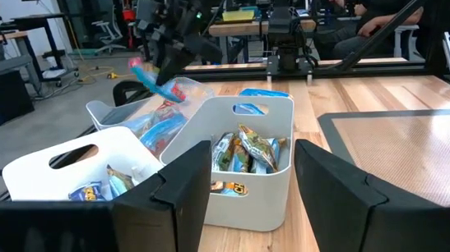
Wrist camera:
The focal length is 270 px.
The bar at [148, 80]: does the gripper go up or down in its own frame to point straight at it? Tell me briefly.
You'd move down.
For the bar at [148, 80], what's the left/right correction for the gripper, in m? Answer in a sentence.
Relative to the jaws, the side-to-side position of the bar at [148, 80] is 0.152 meters to the left.
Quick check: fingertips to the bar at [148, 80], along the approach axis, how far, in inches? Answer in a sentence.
The approach depth from the fingertips to the bar at [148, 80] is about 13.6 inches.
